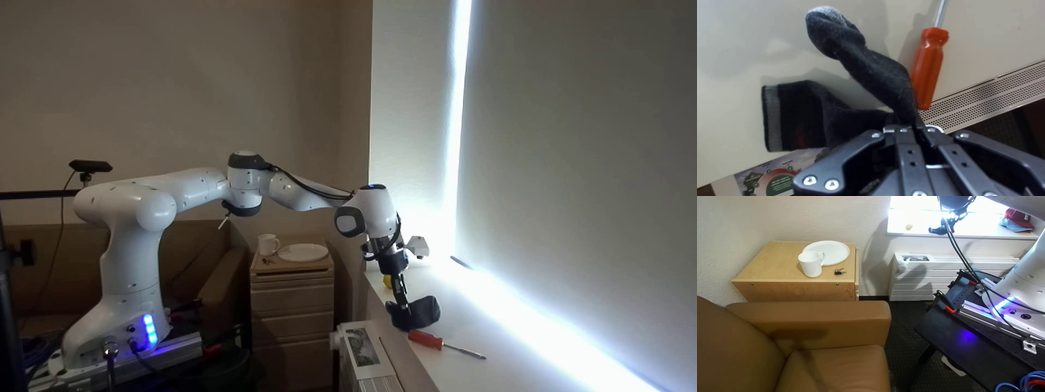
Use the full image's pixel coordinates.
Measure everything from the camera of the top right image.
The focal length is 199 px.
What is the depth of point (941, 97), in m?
0.247
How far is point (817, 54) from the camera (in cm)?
23.1
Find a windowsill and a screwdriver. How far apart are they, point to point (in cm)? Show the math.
Windowsill: at (729, 117), depth ≈ 22.6 cm
Screwdriver: at (928, 68), depth ≈ 21.6 cm
Gap across the image ≈ 22.8 cm
Depth gap = 22.6 - 21.6 = 1.0 cm
Total distance = √(gap across the image² + depth gap²) = √(22.8² + 1.0²) = 22.8 cm
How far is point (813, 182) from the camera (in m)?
0.083
